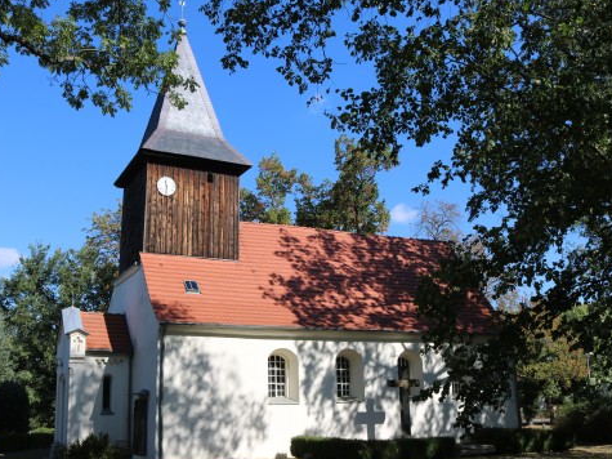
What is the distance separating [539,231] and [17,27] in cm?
990

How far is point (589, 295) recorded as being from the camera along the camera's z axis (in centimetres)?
1264

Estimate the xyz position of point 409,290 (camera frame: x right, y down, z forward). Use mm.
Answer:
(4064, 2417, 25974)

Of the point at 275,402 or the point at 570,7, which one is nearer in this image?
the point at 570,7

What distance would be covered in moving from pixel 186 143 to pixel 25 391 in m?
16.4

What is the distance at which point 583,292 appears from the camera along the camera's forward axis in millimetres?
12677

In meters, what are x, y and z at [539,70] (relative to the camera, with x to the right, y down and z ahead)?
(4.63, -3.16, 13.16)

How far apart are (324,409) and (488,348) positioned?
10584mm

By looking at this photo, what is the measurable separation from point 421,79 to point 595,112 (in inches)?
126

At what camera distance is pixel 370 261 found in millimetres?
26693

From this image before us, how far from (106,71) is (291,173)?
27365 mm

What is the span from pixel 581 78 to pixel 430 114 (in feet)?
9.42

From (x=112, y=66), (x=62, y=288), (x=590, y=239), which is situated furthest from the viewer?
(x=62, y=288)

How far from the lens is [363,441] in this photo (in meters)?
18.7

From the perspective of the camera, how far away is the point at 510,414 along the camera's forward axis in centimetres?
2492

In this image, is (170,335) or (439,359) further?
(439,359)

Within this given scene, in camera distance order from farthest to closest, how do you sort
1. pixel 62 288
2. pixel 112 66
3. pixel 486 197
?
pixel 62 288, pixel 486 197, pixel 112 66

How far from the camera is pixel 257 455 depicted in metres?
21.0

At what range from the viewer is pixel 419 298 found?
13.0 meters

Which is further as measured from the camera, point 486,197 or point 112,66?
point 486,197

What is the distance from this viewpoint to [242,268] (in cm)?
2399

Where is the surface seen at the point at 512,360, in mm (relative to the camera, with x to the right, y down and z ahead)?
(4181, 2655, 13402)

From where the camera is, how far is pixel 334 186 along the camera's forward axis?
37.2 meters
